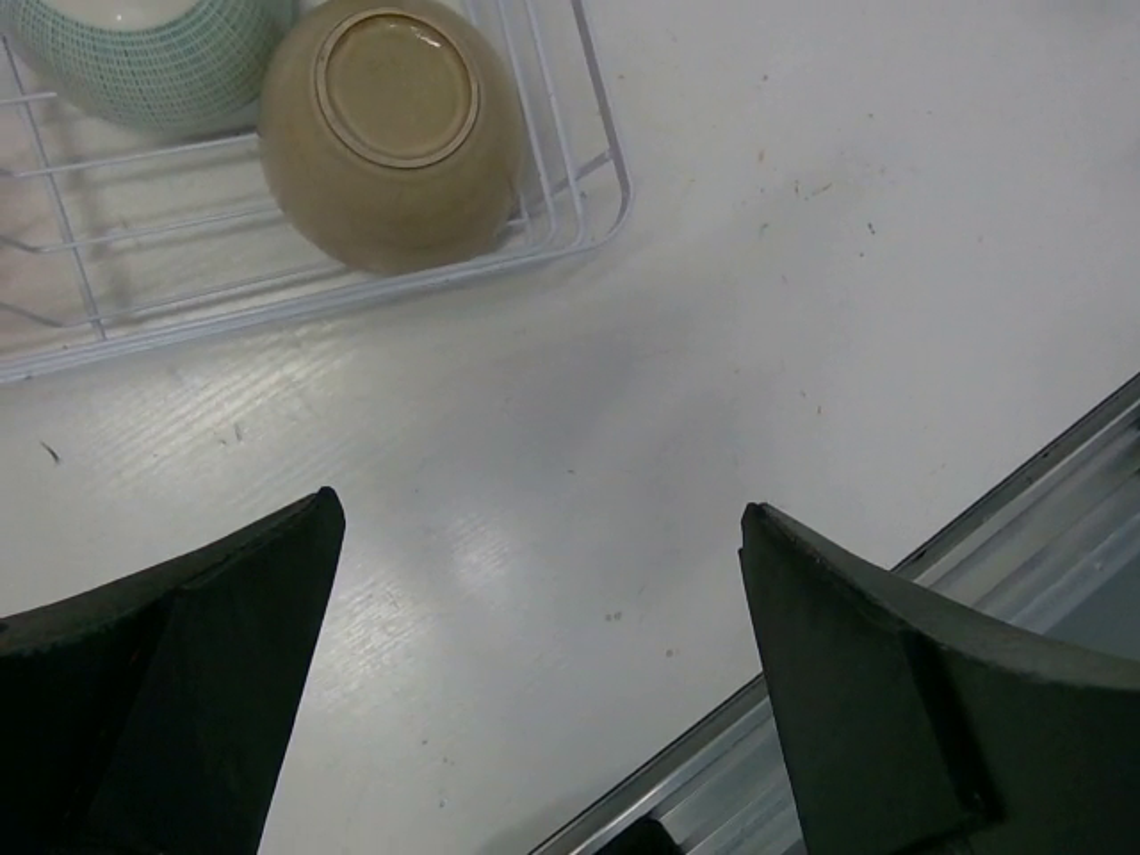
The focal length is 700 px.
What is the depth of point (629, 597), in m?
0.383
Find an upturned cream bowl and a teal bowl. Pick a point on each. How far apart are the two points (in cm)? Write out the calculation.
Upturned cream bowl: at (394, 134), depth ≈ 25.0 cm
Teal bowl: at (152, 54), depth ≈ 25.3 cm
Difference across the image ≈ 9.5 cm
Depth difference = 25.3 - 25.0 = 0.3 cm
Total distance = √(difference across the image² + depth difference²) = √(9.5² + 0.3²) = 9.5 cm
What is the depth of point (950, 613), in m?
0.089
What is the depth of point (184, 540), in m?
0.329
